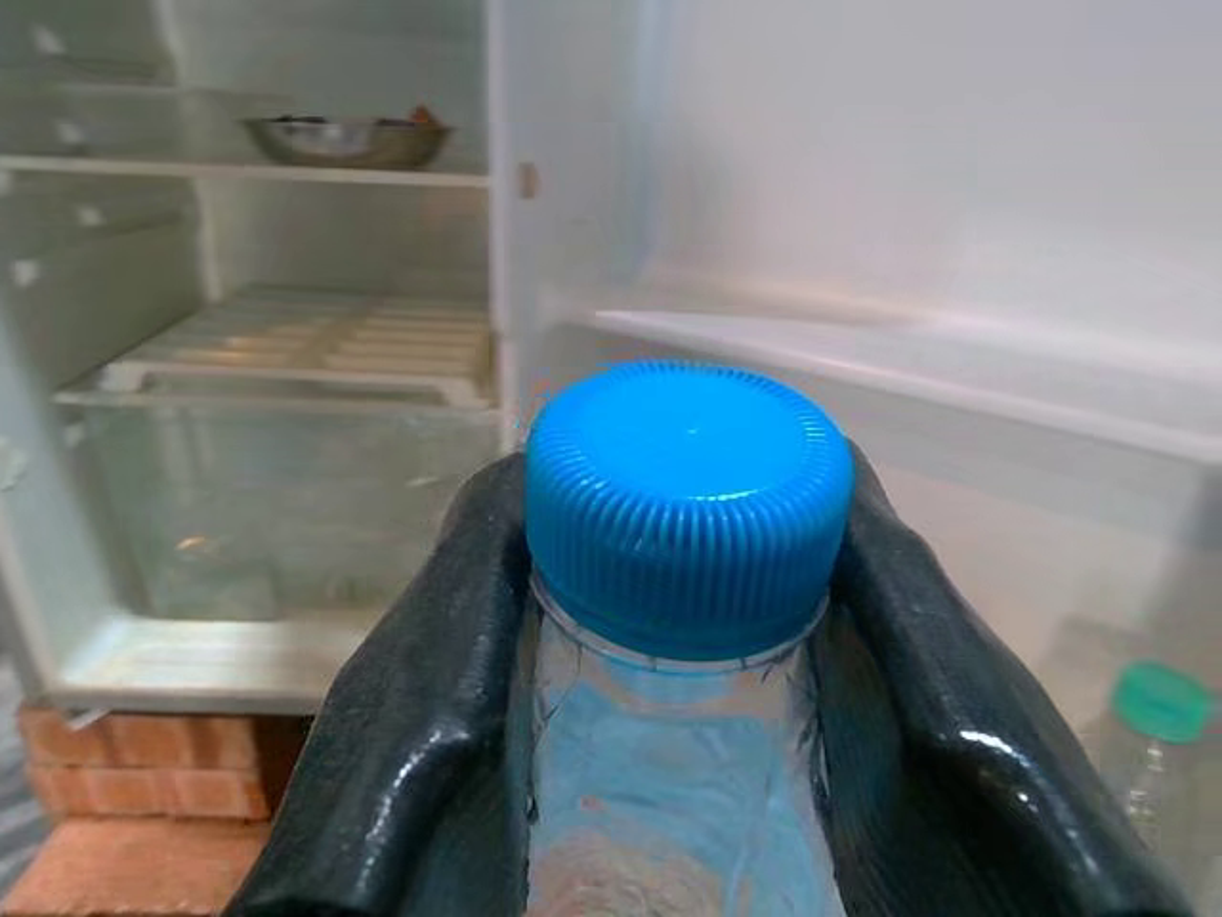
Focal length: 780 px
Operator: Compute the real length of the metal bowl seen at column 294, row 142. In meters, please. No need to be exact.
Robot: The real-world length of the metal bowl seen at column 294, row 142 comes to approximately 0.13 meters.
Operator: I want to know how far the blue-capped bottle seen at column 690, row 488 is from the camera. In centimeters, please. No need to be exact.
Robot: In this image, the depth of the blue-capped bottle seen at column 690, row 488 is roughly 6 centimeters.
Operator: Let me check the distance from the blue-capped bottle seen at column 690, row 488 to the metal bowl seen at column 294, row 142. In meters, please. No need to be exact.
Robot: Measured point to point, the blue-capped bottle seen at column 690, row 488 and the metal bowl seen at column 294, row 142 are 0.56 meters apart.
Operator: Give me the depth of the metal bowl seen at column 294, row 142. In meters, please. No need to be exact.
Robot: The metal bowl seen at column 294, row 142 appears at a camera distance of 0.53 meters.
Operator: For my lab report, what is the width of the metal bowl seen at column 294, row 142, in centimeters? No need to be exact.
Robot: Width-wise, the metal bowl seen at column 294, row 142 comes in at 3 centimeters.
